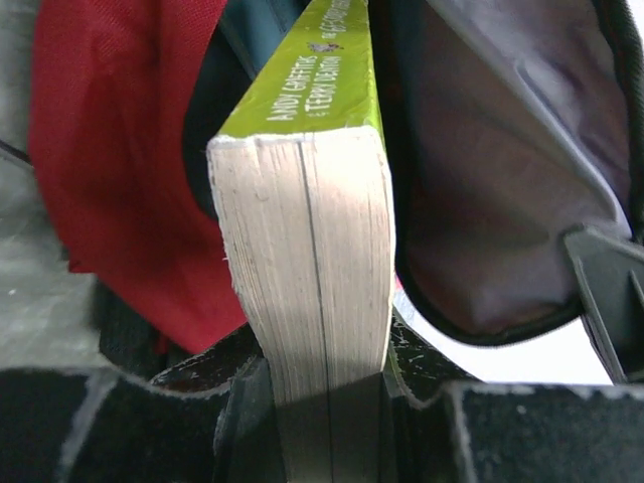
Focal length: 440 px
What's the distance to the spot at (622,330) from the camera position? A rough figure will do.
It's roughly 20 cm from the lens.
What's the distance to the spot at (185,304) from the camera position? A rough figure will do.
Roughly 25 cm from the viewpoint.
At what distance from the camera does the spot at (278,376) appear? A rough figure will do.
I'd estimate 7 cm.
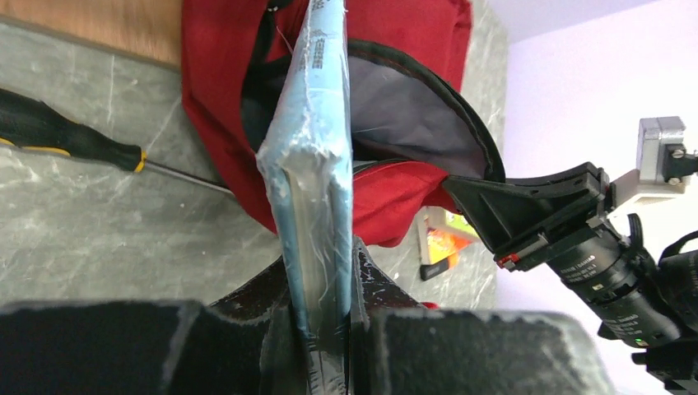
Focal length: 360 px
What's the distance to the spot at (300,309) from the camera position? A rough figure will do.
It's roughly 8 cm from the lens.
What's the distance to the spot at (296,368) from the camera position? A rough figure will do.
Roughly 8 cm from the viewpoint.
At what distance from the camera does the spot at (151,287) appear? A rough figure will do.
I'd estimate 27 cm.
